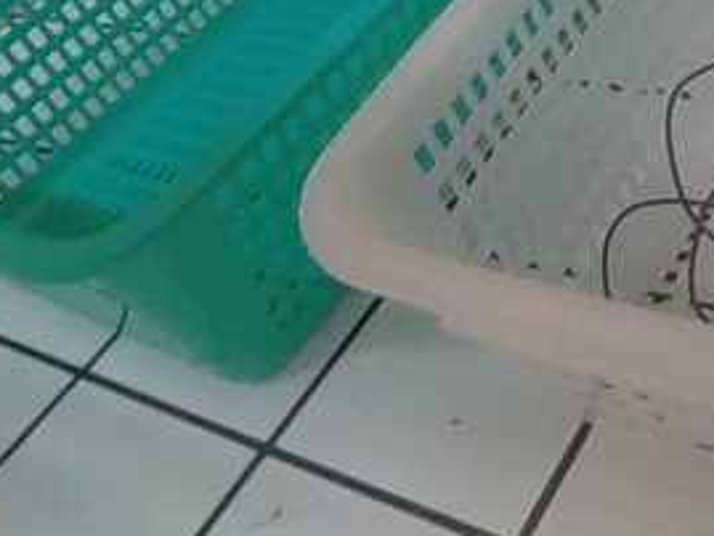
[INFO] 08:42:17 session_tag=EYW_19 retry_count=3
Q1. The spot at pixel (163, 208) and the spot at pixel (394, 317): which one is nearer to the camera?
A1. the spot at pixel (163, 208)

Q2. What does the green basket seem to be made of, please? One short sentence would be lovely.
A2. The green basket seems to be made of plastic.

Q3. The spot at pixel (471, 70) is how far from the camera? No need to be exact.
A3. 30 cm

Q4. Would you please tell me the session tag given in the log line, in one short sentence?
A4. The session tag is EYW_19.

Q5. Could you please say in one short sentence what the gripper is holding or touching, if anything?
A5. No gripper is visible in the photo, so I can't see it holding or touching anything.

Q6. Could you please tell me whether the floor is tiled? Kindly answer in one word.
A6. Yes.

